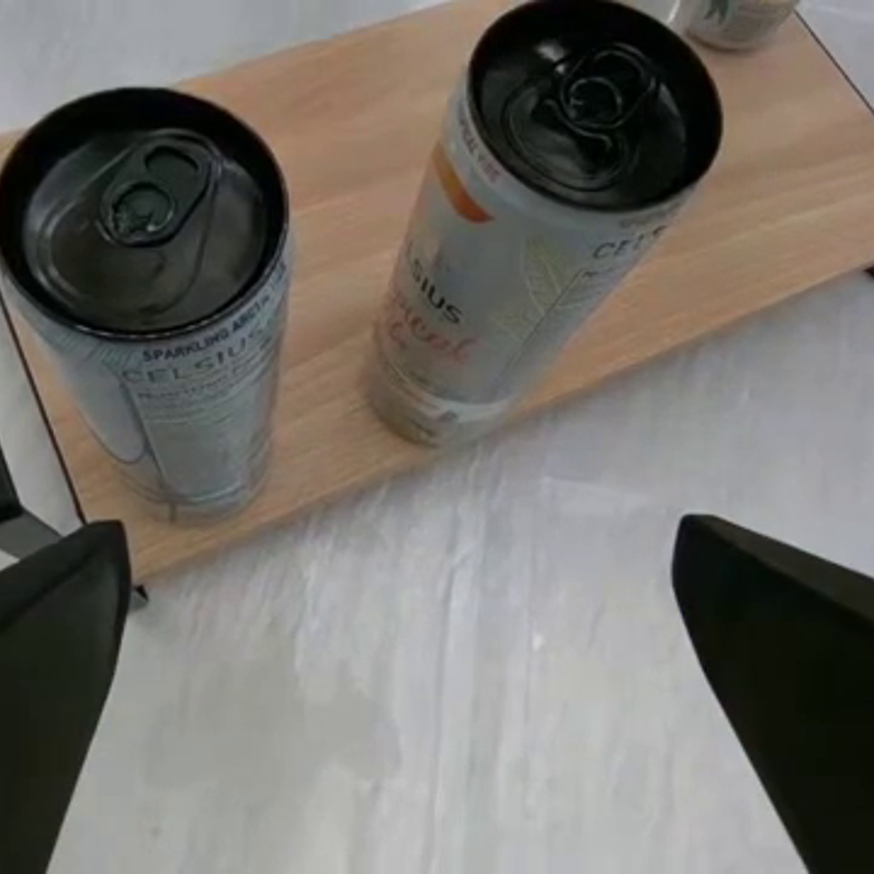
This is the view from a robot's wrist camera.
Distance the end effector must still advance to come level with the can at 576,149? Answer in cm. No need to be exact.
8 cm
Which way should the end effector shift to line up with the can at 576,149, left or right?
Right
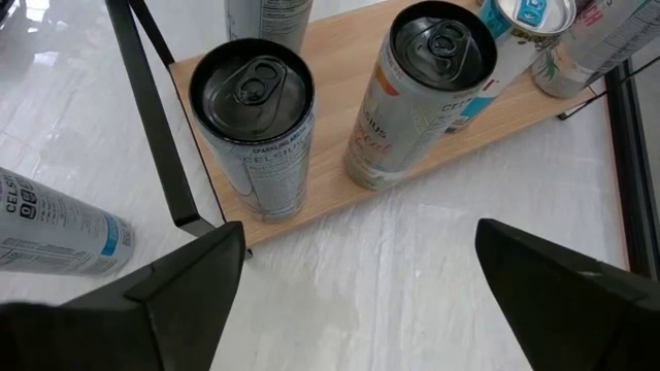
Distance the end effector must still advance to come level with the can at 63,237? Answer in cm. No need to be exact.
9 cm
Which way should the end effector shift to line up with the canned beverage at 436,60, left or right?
Right
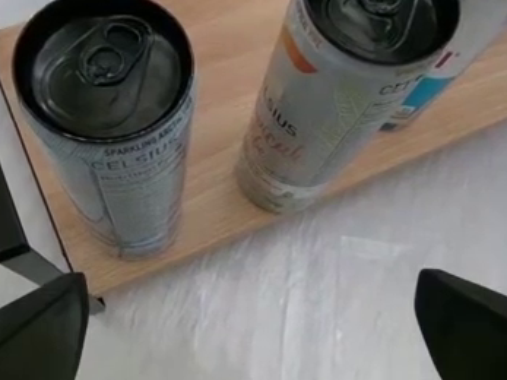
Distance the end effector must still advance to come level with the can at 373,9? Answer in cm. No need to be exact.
8 cm
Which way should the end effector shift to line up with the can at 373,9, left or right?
Right
